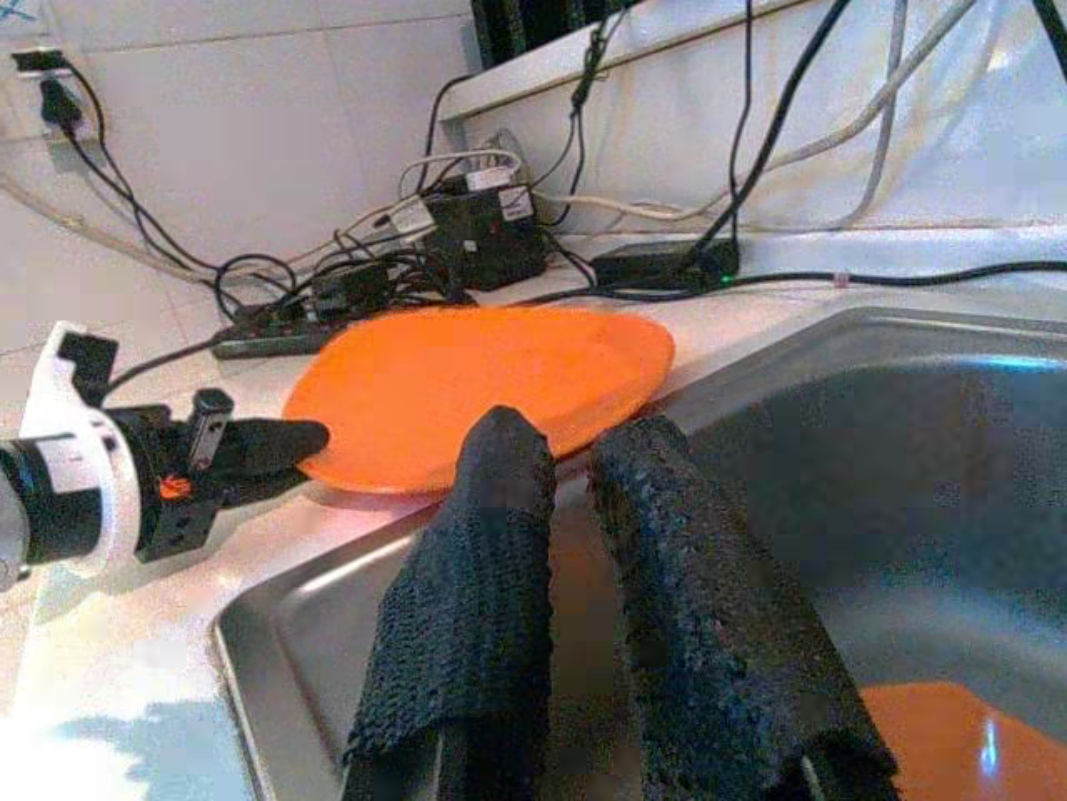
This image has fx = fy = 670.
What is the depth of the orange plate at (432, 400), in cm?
39.4
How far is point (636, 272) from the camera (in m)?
0.60
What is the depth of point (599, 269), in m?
0.65
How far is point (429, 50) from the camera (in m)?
0.88
